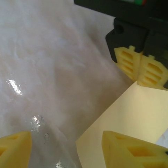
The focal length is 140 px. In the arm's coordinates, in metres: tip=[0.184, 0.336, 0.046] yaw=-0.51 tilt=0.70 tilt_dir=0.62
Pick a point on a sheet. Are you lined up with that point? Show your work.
Sheet: at (139, 112)
Spot straight below the gripper: (52, 129)
Gap right in the picture ≈ 0.103 m
Gap up in the picture ≈ 0.015 m
Picture right, in the arm's axes = (cos(yaw), sin(yaw)) = (cos(-0.51), sin(-0.51)) = (0.873, -0.488)
Picture up, in the arm's axes = (-sin(yaw), cos(yaw)) = (0.488, 0.873)
Move = gap right × picture right + gap up × picture up = 0.103 × (0.873, -0.488) + 0.015 × (0.488, 0.873) = (0.097, -0.037) m
New position = tip + move = (0.184, 0.336) + (0.097, -0.037) = (0.281, 0.299) m
Distance to move = √(0.097² + (-0.037)²) = 0.104 m
Lined up (within 0.02 m)? 0.104 ≥ 0.02, so no
